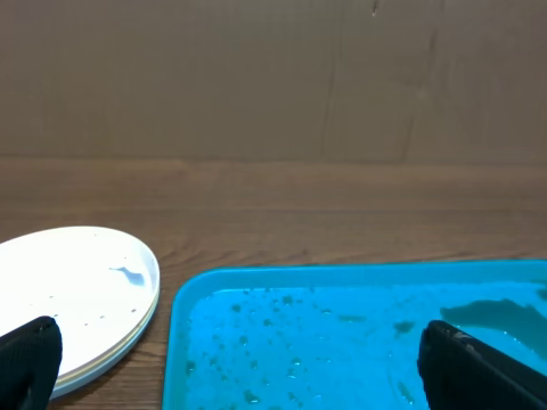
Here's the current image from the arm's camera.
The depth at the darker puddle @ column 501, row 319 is 32.4 centimetres.
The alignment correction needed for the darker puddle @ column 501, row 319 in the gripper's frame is 23.1 centimetres to the right and 16.1 centimetres down.
